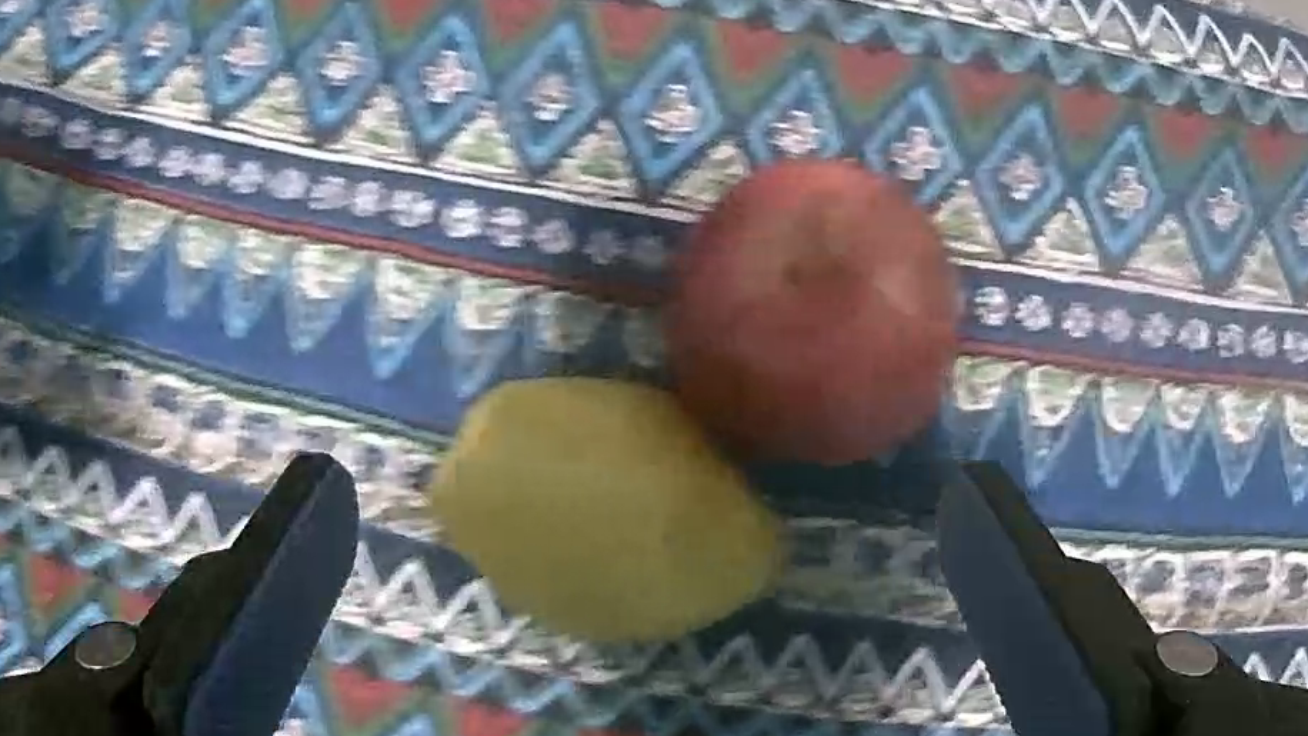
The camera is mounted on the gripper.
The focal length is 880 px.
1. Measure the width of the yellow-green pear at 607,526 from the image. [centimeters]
About 7cm.
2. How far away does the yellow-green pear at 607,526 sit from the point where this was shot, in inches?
About 7in.
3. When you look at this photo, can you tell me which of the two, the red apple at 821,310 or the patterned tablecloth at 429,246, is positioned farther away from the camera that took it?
The patterned tablecloth.
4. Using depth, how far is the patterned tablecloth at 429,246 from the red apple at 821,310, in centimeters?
About 12cm.
